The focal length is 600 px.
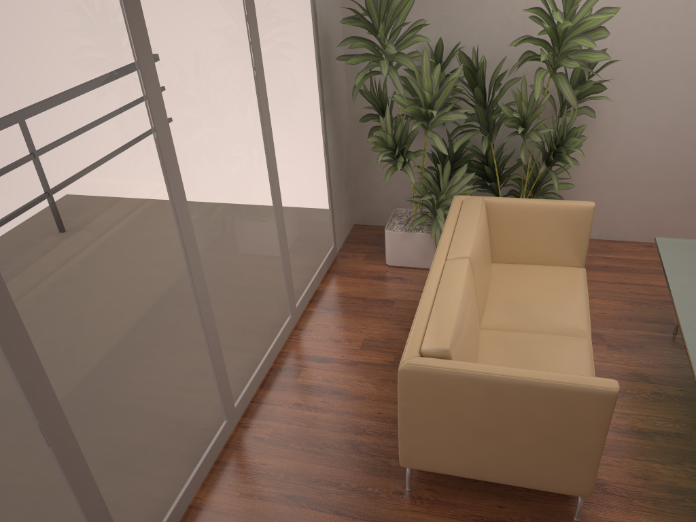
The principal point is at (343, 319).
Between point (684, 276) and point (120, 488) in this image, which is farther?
point (684, 276)

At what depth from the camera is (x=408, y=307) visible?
4275mm

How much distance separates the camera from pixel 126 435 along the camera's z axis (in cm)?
240

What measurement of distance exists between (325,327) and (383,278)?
2.45 ft

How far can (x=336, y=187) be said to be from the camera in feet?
15.7

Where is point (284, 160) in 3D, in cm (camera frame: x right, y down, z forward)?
(-36, -98, 369)

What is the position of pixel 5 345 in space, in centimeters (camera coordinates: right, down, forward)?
(-99, 8, 177)

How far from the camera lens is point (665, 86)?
13.6 feet

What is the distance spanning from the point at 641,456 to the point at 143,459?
2401mm

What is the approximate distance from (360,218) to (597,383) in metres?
3.39

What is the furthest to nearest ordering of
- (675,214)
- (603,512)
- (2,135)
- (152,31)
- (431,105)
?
1. (675,214)
2. (431,105)
3. (603,512)
4. (152,31)
5. (2,135)

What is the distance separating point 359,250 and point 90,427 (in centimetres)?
319

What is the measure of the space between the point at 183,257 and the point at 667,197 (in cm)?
376

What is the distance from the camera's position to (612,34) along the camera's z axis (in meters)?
4.07

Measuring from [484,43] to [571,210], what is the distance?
1.52m

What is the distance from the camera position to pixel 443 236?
3421mm

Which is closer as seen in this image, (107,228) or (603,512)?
(107,228)

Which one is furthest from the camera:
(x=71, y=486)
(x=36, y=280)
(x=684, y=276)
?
(x=684, y=276)

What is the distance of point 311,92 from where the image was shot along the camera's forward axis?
4025mm

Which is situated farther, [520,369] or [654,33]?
[654,33]

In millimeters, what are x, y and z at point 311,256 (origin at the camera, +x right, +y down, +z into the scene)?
(-233, -456, 4368)

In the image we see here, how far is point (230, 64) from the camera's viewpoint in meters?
2.91

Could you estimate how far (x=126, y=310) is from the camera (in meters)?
2.32
